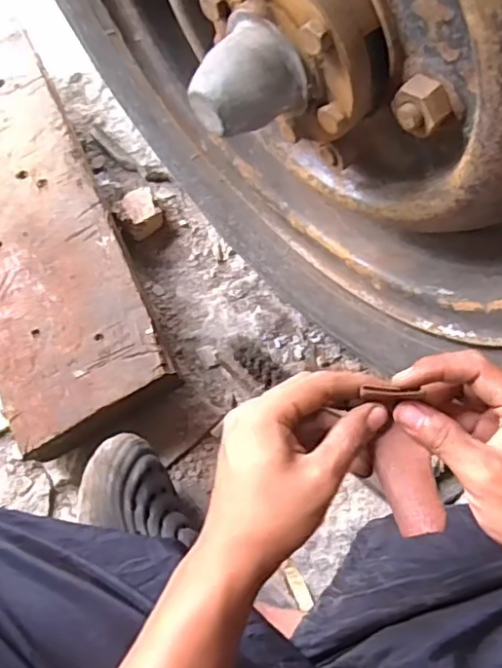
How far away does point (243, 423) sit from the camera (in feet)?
1.157

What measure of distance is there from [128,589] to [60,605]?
0.146ft

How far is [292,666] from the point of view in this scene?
43.6 centimetres

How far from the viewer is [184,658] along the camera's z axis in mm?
301

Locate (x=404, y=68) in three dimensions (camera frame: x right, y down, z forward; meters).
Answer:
(0.080, -0.139, 0.327)

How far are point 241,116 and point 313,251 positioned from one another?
0.230 m

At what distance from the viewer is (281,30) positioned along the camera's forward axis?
0.321m

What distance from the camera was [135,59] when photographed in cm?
52.8

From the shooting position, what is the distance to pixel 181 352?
661 mm

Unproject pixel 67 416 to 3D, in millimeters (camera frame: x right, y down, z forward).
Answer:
(-162, 73, 545)

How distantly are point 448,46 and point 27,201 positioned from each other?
44.8cm

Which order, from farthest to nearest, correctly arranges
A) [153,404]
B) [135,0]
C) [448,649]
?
[153,404], [135,0], [448,649]

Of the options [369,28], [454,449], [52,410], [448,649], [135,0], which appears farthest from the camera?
[52,410]

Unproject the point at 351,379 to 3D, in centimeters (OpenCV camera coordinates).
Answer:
(6.0, 2.7, 37.0)

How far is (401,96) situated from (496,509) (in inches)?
8.96

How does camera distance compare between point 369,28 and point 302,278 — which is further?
point 302,278

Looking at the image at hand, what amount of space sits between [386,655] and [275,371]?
0.260m

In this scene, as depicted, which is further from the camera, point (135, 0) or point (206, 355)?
point (206, 355)

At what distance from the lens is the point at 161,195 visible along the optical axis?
726 millimetres

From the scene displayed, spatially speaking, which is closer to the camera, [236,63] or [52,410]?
[236,63]

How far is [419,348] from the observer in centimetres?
48.7

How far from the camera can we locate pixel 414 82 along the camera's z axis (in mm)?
320

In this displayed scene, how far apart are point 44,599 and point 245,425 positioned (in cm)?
15.7
